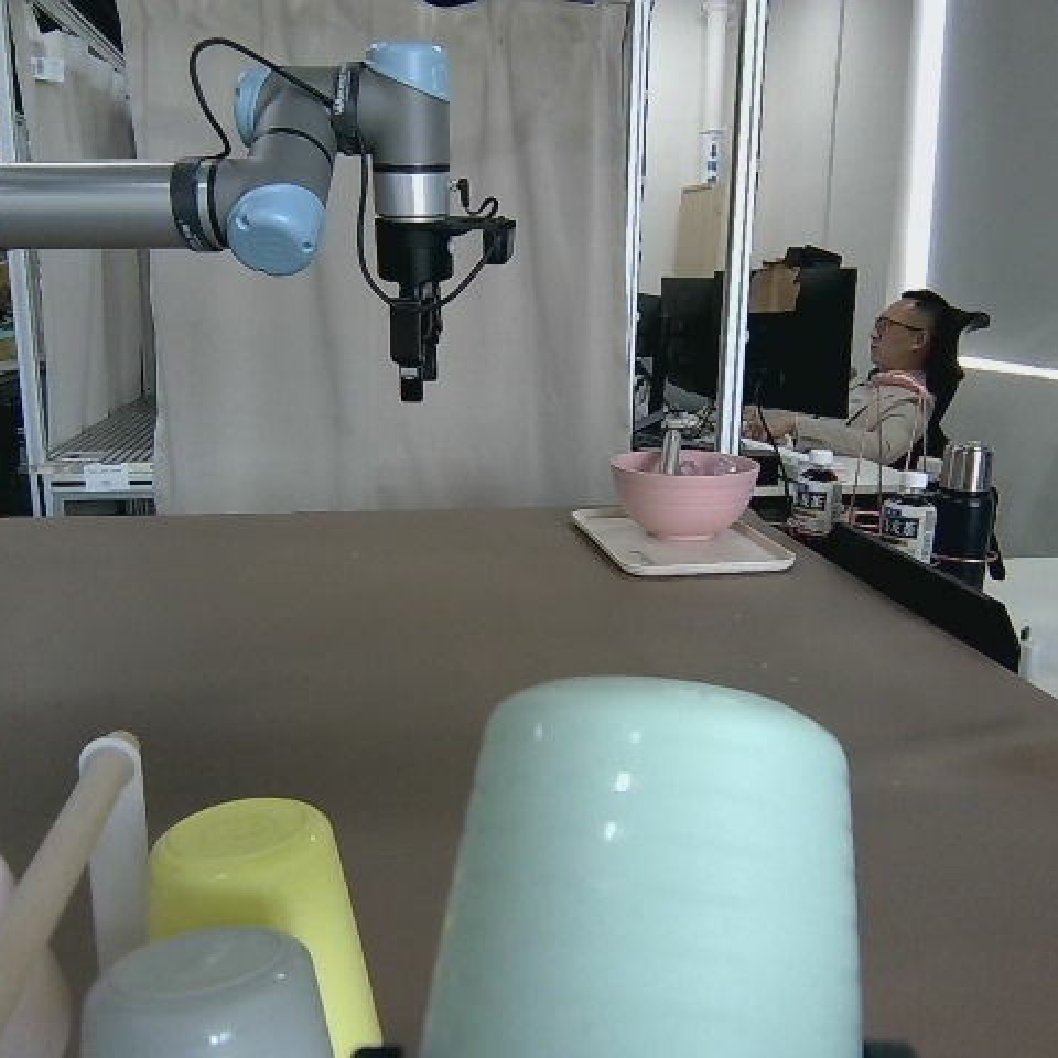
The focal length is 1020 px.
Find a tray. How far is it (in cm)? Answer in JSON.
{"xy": [741, 549], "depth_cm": 128.2}
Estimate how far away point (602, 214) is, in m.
2.023
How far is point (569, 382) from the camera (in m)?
2.064
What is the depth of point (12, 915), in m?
0.269
